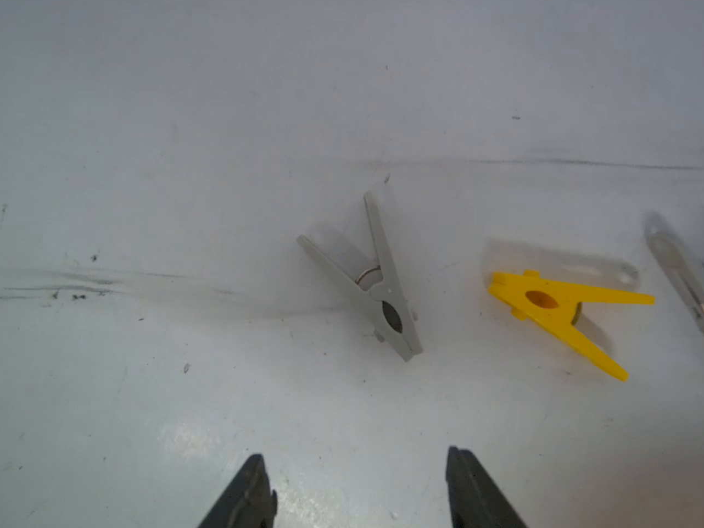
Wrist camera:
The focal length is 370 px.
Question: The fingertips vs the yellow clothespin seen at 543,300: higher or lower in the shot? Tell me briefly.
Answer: In the shot, the fingertips appear lower than the yellow clothespin seen at 543,300.

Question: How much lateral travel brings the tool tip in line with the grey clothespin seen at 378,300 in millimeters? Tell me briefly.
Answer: Approximately 12mm right.

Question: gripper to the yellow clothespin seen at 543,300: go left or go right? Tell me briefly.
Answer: I'd say right.

